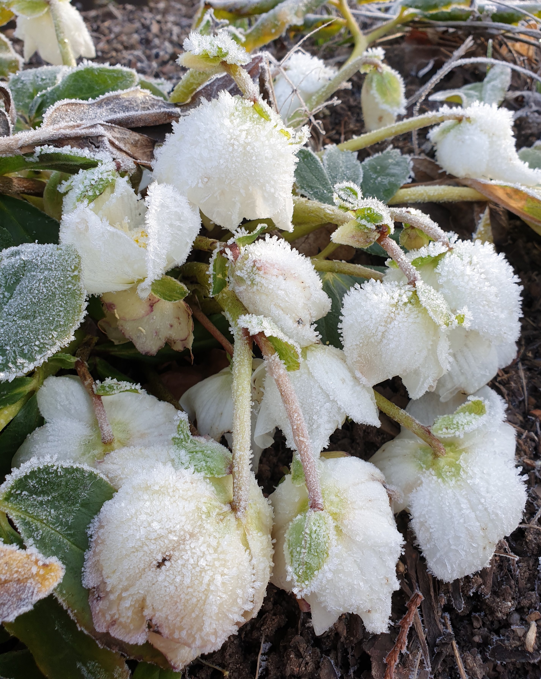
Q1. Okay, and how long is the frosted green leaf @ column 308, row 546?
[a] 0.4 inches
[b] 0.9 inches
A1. [b] 0.9 inches

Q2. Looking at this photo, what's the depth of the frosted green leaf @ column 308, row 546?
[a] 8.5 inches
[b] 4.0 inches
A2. [a] 8.5 inches

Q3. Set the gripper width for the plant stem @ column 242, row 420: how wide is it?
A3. 0.2 inches

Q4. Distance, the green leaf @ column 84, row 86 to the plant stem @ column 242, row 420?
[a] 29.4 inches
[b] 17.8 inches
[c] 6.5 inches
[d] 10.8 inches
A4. [c] 6.5 inches

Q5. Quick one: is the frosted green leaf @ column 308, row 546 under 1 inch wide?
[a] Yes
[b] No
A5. [a] Yes

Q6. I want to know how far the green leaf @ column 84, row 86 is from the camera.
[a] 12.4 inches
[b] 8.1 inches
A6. [a] 12.4 inches

